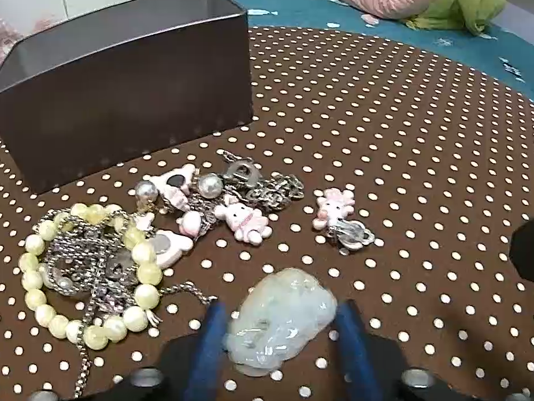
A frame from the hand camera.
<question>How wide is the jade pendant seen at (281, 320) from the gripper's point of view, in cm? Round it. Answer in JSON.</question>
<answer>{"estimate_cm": 3}</answer>
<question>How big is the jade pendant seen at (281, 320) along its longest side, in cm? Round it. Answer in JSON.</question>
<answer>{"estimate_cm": 4}</answer>
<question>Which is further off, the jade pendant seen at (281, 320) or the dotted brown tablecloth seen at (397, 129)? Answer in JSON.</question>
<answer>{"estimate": "dotted brown tablecloth"}</answer>
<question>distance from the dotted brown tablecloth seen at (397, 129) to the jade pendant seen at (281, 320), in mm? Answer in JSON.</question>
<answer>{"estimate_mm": 141}</answer>
